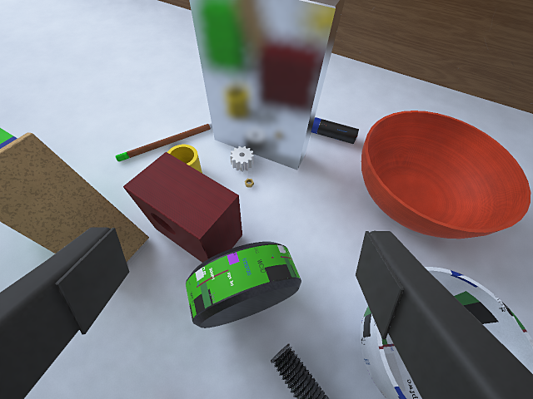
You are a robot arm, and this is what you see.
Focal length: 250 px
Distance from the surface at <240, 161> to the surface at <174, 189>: 12 centimetres
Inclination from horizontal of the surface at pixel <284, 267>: 43 deg
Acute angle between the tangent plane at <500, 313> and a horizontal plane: 86 deg
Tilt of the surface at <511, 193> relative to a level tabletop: 78 deg
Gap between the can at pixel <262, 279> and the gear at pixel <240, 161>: 13 centimetres
